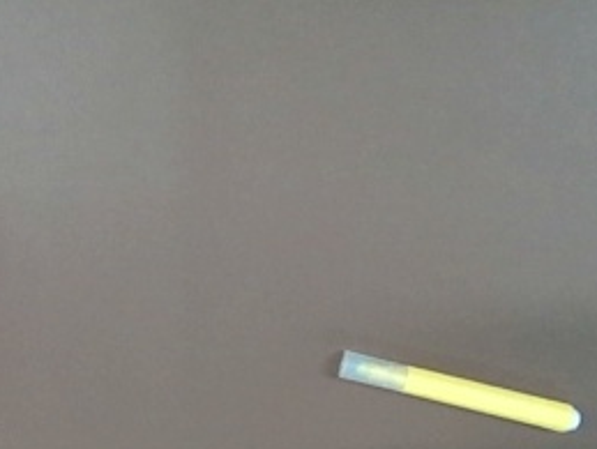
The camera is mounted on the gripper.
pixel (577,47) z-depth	49.4 centimeters.
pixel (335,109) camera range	48.6 centimeters.
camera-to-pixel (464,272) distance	49.6 centimeters.
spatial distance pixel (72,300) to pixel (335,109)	17.4 centimeters.
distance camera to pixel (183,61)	47.9 centimeters.
